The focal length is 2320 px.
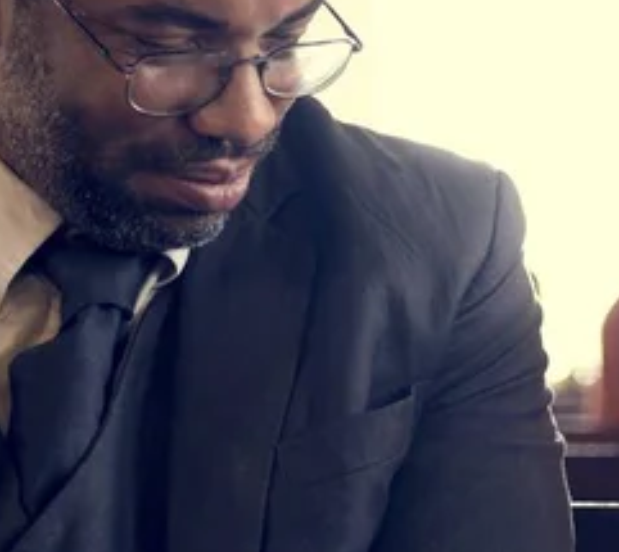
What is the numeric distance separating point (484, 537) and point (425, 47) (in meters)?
8.46

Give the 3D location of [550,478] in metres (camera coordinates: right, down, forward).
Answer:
(0.18, 0.15, 1.77)

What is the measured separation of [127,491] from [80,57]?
0.32m

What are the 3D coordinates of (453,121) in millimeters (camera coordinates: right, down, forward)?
(623, -667, 10098)

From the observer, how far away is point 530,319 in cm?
187

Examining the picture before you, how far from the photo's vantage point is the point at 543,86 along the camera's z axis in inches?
391

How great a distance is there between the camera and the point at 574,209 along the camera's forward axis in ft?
32.8

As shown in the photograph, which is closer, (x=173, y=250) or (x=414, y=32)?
(x=173, y=250)

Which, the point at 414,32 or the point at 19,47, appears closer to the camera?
the point at 19,47

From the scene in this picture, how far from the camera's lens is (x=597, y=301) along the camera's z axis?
32.5 feet

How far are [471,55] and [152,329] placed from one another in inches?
330

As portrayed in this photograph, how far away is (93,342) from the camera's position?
1.68 m

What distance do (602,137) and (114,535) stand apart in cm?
843

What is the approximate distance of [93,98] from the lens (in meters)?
1.72

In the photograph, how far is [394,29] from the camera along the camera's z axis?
1006 cm

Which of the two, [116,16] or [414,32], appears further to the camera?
[414,32]

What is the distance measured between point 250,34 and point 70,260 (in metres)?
0.21

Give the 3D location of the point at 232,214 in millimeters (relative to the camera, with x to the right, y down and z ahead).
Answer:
(-59, -47, 1811)

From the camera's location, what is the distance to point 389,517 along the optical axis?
175 centimetres

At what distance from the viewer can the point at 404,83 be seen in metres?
10.1

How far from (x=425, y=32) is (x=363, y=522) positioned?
8438 millimetres
